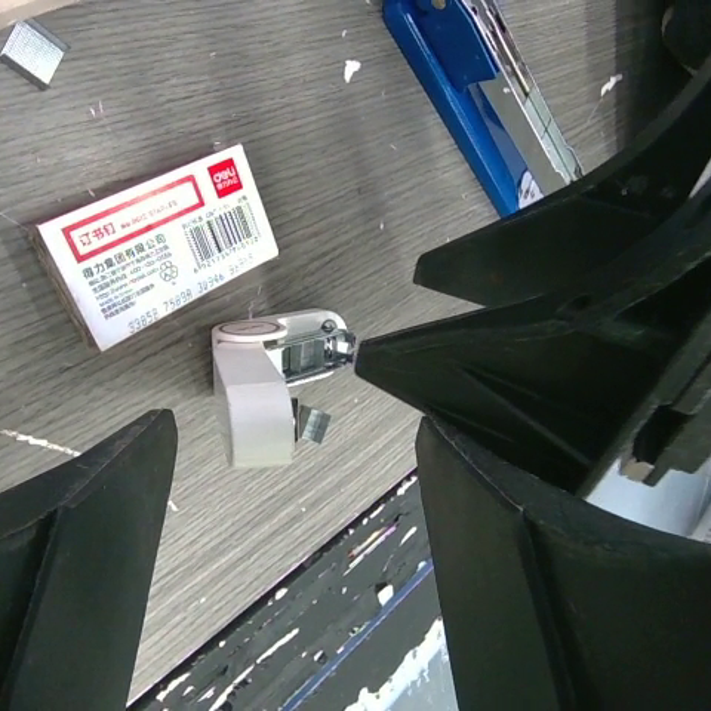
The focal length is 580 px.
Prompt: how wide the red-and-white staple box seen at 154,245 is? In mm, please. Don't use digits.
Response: thirty-seven millimetres

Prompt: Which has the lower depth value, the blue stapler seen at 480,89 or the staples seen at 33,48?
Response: the staples

